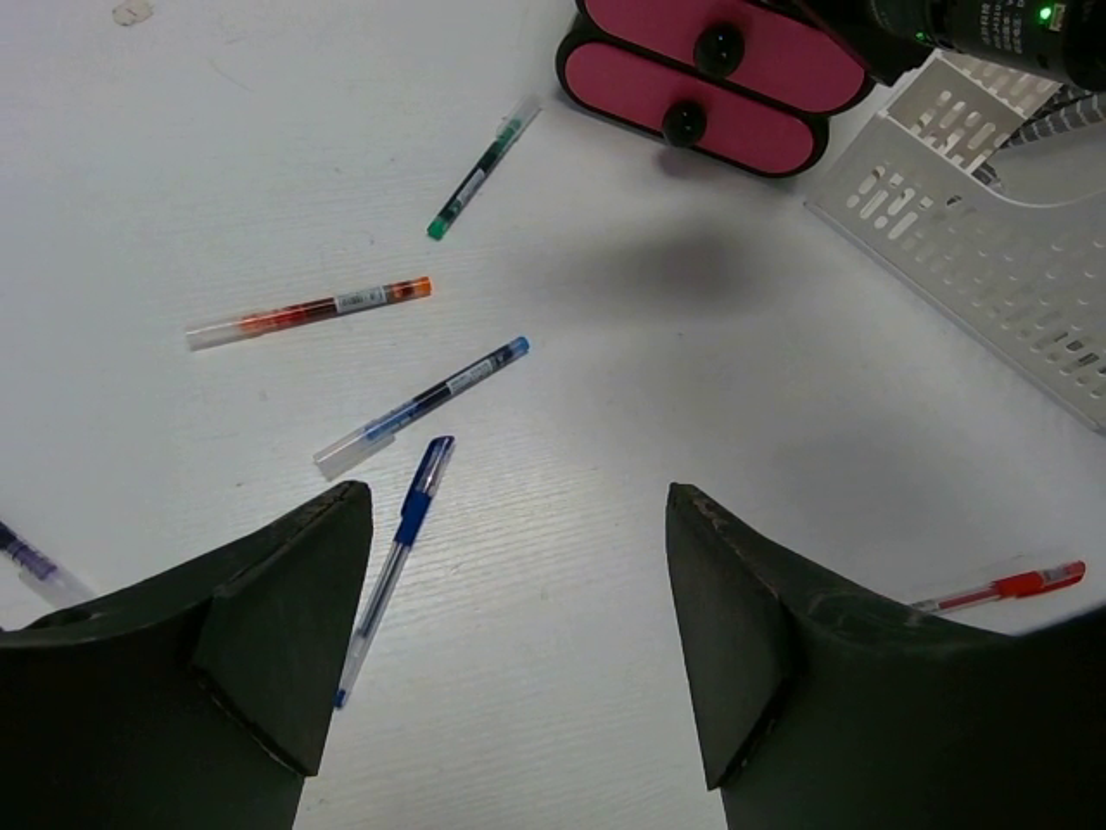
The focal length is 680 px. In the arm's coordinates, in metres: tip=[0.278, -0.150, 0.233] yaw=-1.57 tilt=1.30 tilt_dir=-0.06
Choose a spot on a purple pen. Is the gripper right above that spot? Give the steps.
Purple pen: at (26, 557)
Where the gripper would land: (448, 624)
Gap right in the image ≈ -0.208 m
Gap up in the image ≈ 0.026 m
Image right, in the arm's axes = (cos(yaw), sin(yaw)) = (cos(-1.57), sin(-1.57)) = (0.001, -1.000)
Image up, in the arm's axes = (-sin(yaw), cos(yaw)) = (1.000, 0.001)
Move = gap right × image right + gap up × image up = -0.208 × (0.001, -1.000) + 0.026 × (1.000, 0.001) = (0.026, 0.208) m
Goal = tip + move = (0.278, -0.150) + (0.026, 0.208) = (0.304, 0.058) m
Distance to move = √(0.026² + 0.208²) = 0.210 m
Lined up (within 0.02 m)? 0.210 ≥ 0.02, so no
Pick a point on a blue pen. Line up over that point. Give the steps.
Blue pen: at (394, 564)
Where the gripper would land: (448, 624)
Gap right in the image ≈ -0.030 m
Gap up in the image ≈ 0.030 m
Image right, in the arm's axes = (cos(yaw), sin(yaw)) = (cos(-1.57), sin(-1.57)) = (0.001, -1.000)
Image up, in the arm's axes = (-sin(yaw), cos(yaw)) = (1.000, 0.001)
Move = gap right × image right + gap up × image up = -0.030 × (0.001, -1.000) + 0.030 × (1.000, 0.001) = (0.030, 0.030) m
Goal = tip + move = (0.278, -0.150) + (0.030, 0.030) = (0.308, -0.120) m
Distance to move = √(0.030² + 0.030²) = 0.042 m
Lined up before the move (within 0.02 m)? 0.042 ≥ 0.02, so no
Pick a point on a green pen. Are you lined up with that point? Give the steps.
Green pen: at (484, 168)
Where the gripper would land: (448, 624)
Gap right in the image ≈ 0.006 m
Gap up in the image ≈ 0.295 m
Image right, in the arm's axes = (cos(yaw), sin(yaw)) = (cos(-1.57), sin(-1.57)) = (0.001, -1.000)
Image up, in the arm's axes = (-sin(yaw), cos(yaw)) = (1.000, 0.001)
Move = gap right × image right + gap up × image up = 0.006 × (0.001, -1.000) + 0.295 × (1.000, 0.001) = (0.295, -0.006) m
Goal = tip + move = (0.278, -0.150) + (0.295, -0.006) = (0.573, -0.156) m
Distance to move = √(0.295² + (-0.006)²) = 0.295 m
Lined up (within 0.02 m)? 0.295 ≥ 0.02, so no
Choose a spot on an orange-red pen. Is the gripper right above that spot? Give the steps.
Orange-red pen: at (308, 313)
Where the gripper would land: (448, 624)
Gap right in the image ≈ -0.093 m
Gap up in the image ≈ 0.173 m
Image right, in the arm's axes = (cos(yaw), sin(yaw)) = (cos(-1.57), sin(-1.57)) = (0.001, -1.000)
Image up, in the arm's axes = (-sin(yaw), cos(yaw)) = (1.000, 0.001)
Move = gap right × image right + gap up × image up = -0.093 × (0.001, -1.000) + 0.173 × (1.000, 0.001) = (0.173, 0.093) m
Goal = tip + move = (0.278, -0.150) + (0.173, 0.093) = (0.451, -0.057) m
Distance to move = √(0.173² + 0.093²) = 0.196 m
Lined up (within 0.02 m)? 0.196 ≥ 0.02, so no
